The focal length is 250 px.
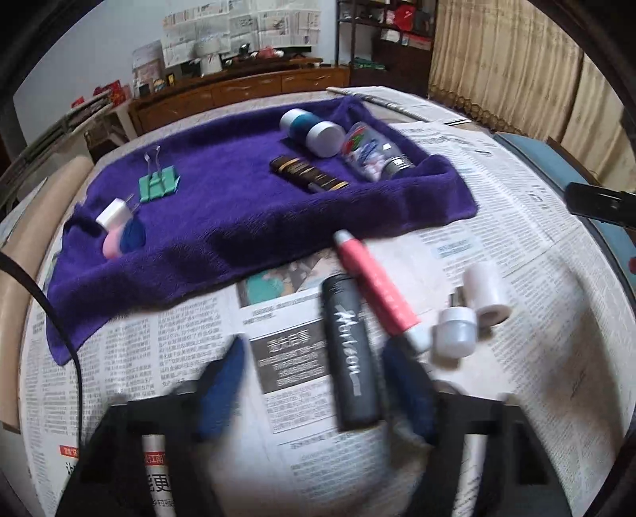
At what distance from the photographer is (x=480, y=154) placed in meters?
0.271

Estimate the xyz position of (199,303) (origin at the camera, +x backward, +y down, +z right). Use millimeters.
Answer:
(-137, 16, -70)

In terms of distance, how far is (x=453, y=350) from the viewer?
106mm

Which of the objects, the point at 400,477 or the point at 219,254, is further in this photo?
the point at 219,254

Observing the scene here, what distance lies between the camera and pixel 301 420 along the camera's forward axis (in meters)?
0.102

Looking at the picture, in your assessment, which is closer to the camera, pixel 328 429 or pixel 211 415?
pixel 211 415

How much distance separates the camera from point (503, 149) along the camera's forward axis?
30.8 cm

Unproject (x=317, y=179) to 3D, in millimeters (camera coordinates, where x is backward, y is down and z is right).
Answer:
(-185, -78, 3)

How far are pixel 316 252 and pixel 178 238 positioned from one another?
85 millimetres

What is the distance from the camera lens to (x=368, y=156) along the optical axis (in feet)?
0.616

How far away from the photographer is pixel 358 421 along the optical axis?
9.4cm

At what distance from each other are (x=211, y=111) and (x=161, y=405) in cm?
51.7

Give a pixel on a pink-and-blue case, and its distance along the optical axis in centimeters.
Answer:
[123, 241], 14.4 centimeters

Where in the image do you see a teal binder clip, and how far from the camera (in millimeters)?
[158, 187], 193 millimeters

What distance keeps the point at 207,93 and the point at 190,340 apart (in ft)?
6.666

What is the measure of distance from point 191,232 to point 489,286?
16.9cm

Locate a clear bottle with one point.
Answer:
(372, 157)

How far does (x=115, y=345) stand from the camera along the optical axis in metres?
0.118

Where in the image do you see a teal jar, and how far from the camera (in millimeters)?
(310, 129), 202 millimeters

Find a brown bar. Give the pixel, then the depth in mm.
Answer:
[308,177], 186 mm

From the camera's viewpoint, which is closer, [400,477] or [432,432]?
[432,432]

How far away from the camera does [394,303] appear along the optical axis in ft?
0.394

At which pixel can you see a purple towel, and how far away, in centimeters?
(223, 207), 18.1 centimeters
